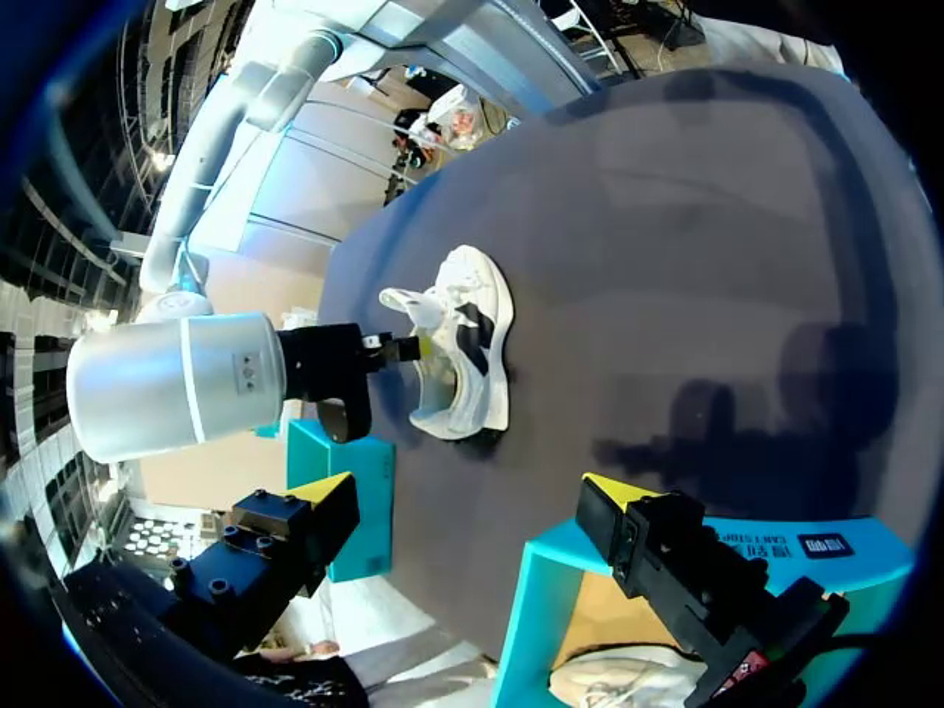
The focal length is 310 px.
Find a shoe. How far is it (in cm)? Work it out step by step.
Pixel: (463, 316)
Endpoints: (438, 272), (479, 430)
Apparent span = sqrt((479 - 438)**2 + (430 - 272)**2) = 163 px
Real span ~ 22.0 cm
Depth = focal length * real span / apparent span = 310 * 22.0 / 163 = 41.8 cm
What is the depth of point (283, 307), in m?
2.022
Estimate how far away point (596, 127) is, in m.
0.361
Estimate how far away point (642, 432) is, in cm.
28.7
